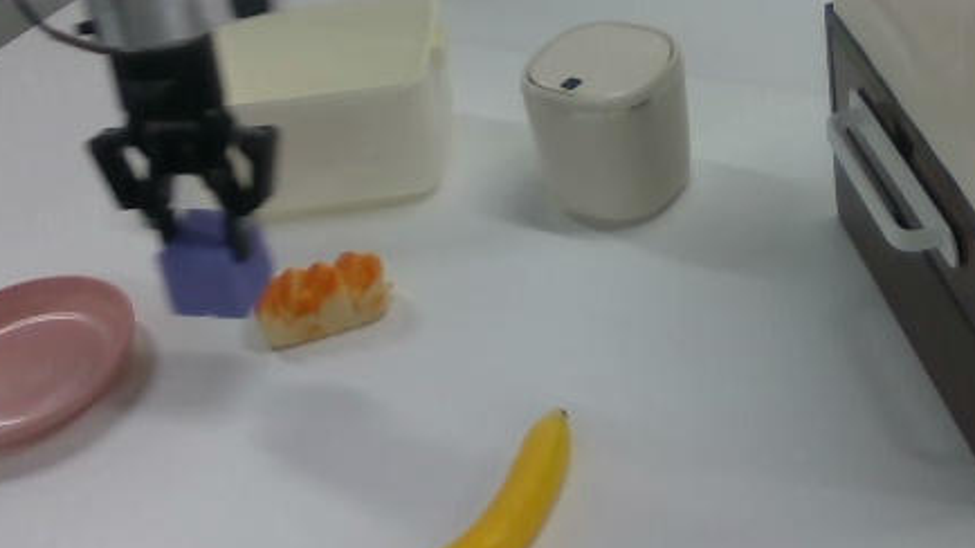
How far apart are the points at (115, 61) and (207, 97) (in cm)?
6.7
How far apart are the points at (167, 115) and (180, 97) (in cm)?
1.6
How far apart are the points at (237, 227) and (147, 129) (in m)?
0.098
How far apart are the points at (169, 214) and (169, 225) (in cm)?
0.9
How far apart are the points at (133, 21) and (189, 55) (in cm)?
4.6
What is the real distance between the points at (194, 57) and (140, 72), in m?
0.038
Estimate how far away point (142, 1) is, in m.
0.932
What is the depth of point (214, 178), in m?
1.001
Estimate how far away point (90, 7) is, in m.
0.945
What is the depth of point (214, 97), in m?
0.989
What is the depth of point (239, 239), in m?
1.028
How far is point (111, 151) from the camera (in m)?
1.018
